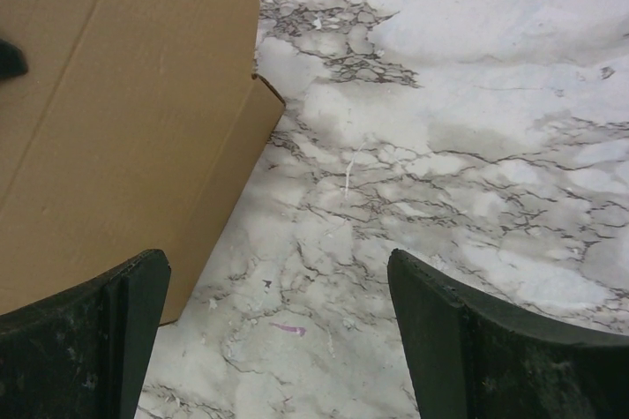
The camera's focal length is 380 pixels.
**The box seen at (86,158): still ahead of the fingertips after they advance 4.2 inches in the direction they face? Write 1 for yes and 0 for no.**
0

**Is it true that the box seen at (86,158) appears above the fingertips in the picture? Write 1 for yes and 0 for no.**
1.

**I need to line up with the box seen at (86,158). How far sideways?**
That's 10.7 centimeters to the left.

